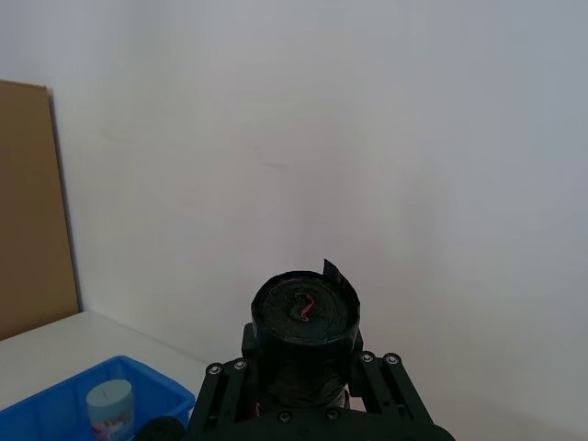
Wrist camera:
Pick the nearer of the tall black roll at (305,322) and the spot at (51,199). The tall black roll at (305,322).
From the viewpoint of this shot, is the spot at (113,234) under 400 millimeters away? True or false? False.
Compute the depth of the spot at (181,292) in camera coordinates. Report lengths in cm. 63.8 centimeters.
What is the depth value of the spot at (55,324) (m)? 0.769 meters.
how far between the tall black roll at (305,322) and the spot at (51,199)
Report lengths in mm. 837 millimeters.
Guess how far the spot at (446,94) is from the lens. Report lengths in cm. 34.8 centimeters.
